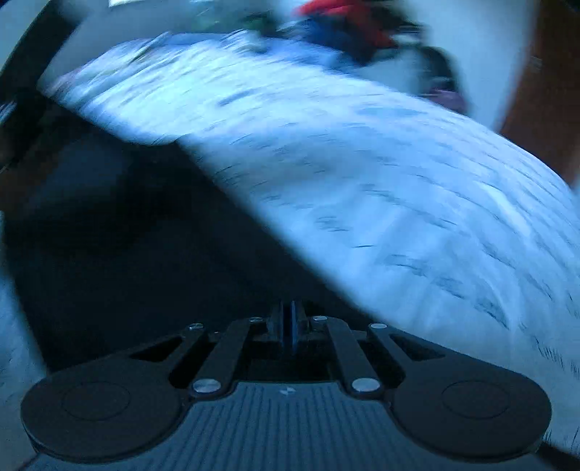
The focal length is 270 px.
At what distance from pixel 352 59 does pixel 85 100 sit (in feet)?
5.375

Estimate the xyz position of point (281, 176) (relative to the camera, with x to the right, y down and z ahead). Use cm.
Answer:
(-0.7, -6.3, 24.7)

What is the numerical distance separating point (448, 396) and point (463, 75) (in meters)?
2.412

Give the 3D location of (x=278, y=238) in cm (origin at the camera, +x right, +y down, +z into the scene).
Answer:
(-0.7, -0.4, 19.2)

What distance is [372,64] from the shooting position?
151.4 cm

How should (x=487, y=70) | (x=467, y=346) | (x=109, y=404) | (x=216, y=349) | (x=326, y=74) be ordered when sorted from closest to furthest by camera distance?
(x=109, y=404) → (x=216, y=349) → (x=467, y=346) → (x=326, y=74) → (x=487, y=70)

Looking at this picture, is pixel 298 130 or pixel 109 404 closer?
pixel 109 404

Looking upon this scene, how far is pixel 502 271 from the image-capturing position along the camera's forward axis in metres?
0.176

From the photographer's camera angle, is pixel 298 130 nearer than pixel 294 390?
No

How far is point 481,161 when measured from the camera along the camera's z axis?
314mm

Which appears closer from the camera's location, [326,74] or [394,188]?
[394,188]

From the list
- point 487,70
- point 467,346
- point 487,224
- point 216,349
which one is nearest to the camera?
point 216,349

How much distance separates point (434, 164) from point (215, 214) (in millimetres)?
259

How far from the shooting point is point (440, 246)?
0.634ft

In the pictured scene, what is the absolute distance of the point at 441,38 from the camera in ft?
4.609

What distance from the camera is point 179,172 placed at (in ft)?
0.754

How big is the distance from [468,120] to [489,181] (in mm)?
276

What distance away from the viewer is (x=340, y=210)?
8.54 inches

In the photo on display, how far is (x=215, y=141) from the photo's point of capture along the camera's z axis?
0.960 ft

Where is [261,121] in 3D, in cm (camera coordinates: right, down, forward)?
(-3.7, -16.3, 33.3)

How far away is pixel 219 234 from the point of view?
0.193 metres

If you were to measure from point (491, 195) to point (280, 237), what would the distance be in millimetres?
258

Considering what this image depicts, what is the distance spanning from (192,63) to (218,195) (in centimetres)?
67.5
